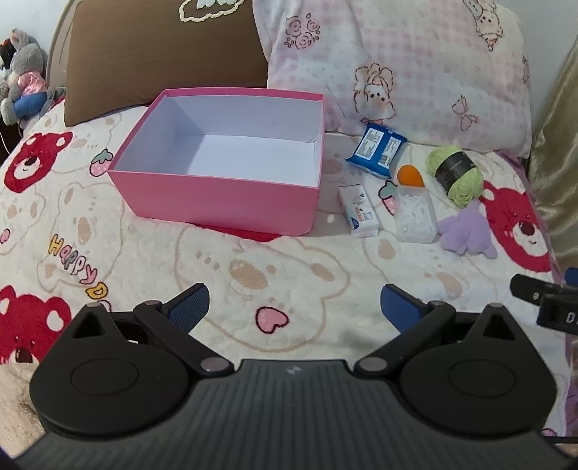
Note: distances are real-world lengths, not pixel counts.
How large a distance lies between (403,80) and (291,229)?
37.7cm

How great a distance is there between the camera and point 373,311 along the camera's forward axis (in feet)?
1.054

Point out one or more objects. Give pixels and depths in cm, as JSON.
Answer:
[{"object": "brown pillow", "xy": [162, 54], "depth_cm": 45.2}, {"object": "pink box", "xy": [224, 202], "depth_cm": 31.6}]

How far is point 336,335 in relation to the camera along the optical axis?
0.302 metres

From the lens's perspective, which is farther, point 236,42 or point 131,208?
point 236,42

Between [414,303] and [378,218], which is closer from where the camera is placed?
[414,303]

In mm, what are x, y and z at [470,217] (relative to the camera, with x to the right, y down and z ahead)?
(298, -12, 384)

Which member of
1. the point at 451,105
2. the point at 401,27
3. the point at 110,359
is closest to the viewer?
the point at 110,359

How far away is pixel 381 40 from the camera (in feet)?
1.366

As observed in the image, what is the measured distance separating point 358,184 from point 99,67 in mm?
639

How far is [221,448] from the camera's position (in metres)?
0.036

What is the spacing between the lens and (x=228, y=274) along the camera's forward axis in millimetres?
337

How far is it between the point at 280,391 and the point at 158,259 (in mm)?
340

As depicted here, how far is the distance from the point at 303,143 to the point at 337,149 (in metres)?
0.064

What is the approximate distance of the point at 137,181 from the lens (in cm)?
28.9

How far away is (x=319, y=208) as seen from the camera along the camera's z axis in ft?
1.366

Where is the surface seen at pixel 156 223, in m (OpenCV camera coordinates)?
(-0.201, -0.001, 0.365)

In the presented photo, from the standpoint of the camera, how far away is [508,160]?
493mm
